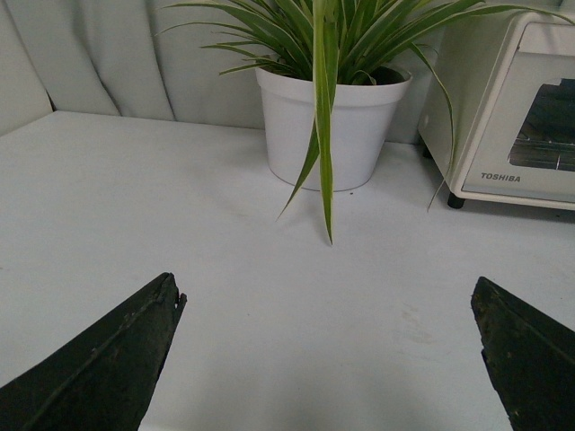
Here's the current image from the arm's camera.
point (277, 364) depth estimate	239 millimetres
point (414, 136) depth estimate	562 millimetres
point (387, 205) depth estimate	421 millimetres
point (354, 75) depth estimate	391 millimetres
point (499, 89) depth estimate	319 millimetres
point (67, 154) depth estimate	482 millimetres
